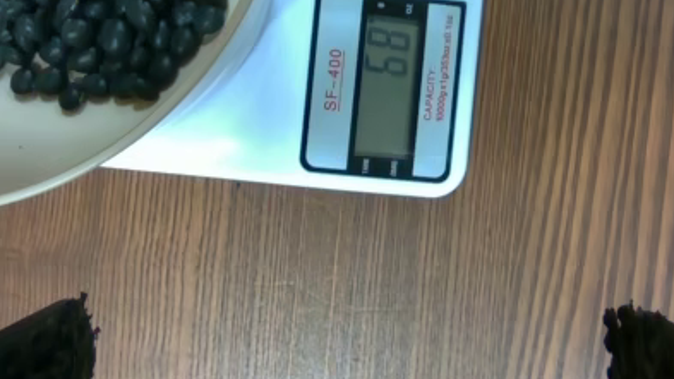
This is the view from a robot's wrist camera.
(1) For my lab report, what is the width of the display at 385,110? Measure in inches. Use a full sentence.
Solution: From the image, the width of the display at 385,110 is estimated at 0.8 in.
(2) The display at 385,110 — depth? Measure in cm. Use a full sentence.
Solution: The z-distance from the camera to the display at 385,110 is 20.4 cm.
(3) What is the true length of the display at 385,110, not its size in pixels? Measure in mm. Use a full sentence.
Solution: In real life, the display at 385,110 is about 51 mm long.
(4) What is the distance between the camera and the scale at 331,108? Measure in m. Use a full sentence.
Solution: From the lens, the scale at 331,108 is about 0.202 m away.
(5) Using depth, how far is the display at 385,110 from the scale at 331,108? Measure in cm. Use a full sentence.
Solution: The segment joining the display at 385,110 and the scale at 331,108 has a length of 1.9 cm.
